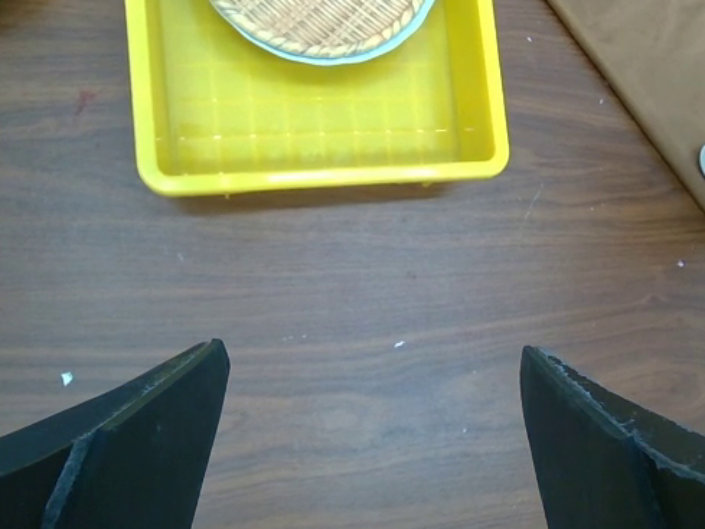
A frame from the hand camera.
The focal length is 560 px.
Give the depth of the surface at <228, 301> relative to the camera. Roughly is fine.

416 millimeters.

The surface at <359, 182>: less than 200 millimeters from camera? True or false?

False.

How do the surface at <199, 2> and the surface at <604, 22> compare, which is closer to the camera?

The surface at <199, 2>.

